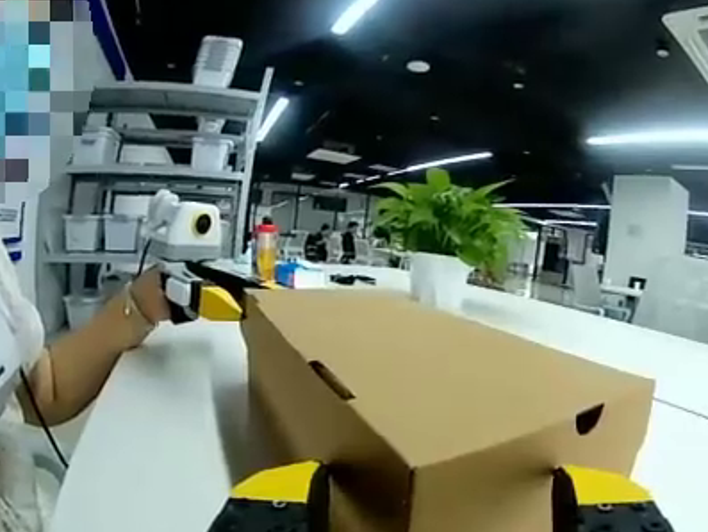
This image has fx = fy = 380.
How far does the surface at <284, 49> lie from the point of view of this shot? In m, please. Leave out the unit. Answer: 3.231
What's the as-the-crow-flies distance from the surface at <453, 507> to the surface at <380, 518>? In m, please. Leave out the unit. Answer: 0.022
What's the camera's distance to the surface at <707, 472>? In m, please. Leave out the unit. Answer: 0.165
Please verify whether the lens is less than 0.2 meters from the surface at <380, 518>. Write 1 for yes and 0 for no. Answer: 1
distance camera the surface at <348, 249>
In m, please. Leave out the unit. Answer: 5.343
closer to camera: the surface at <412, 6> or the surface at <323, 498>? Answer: surface at <323, 498>
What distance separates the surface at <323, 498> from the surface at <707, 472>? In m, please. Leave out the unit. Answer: 0.314
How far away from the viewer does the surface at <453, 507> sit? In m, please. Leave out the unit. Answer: 0.086
